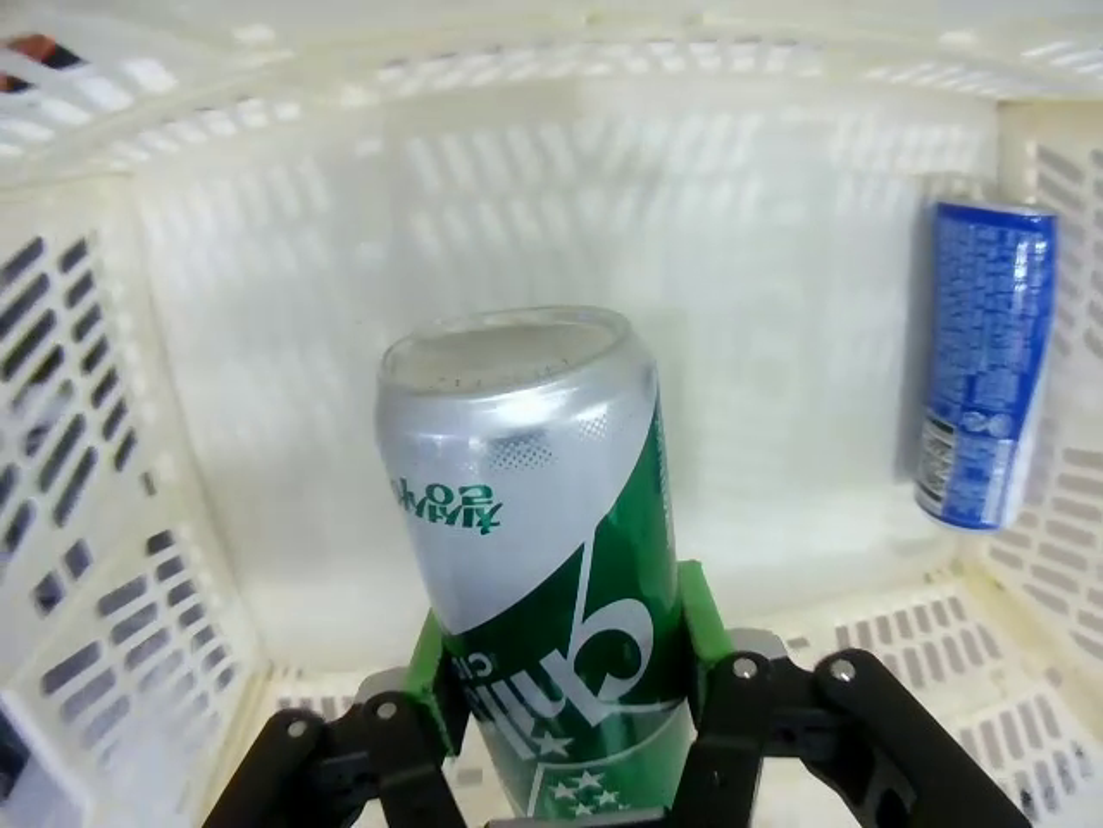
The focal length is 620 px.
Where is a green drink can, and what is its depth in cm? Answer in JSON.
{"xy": [519, 423], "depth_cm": 9.0}
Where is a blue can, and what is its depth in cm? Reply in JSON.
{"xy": [993, 249], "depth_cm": 17.8}
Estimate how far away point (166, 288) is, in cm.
20.5
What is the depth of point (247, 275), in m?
0.207
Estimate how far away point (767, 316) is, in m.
0.229
